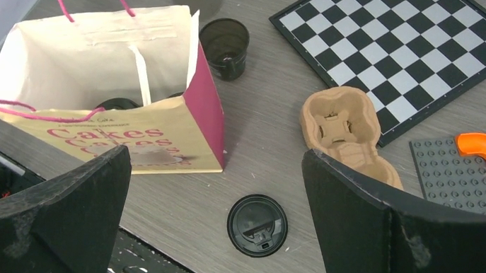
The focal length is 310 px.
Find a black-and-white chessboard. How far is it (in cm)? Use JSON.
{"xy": [393, 36], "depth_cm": 55.0}
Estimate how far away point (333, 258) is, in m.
0.110
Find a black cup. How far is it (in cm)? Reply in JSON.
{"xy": [224, 33], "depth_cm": 54.5}
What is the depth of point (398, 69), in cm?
52.6
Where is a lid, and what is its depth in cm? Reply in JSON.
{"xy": [257, 223], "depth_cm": 47.5}
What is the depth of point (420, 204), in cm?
7.9
